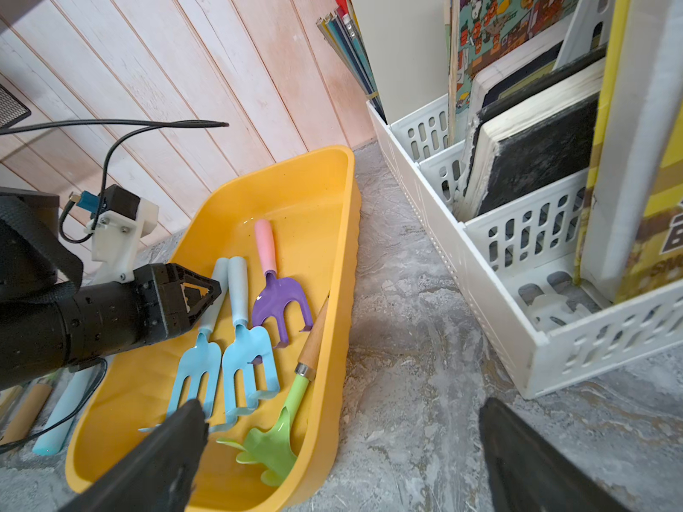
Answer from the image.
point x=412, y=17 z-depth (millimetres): 257
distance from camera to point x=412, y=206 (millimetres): 340
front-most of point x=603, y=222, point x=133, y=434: point x=603, y=222
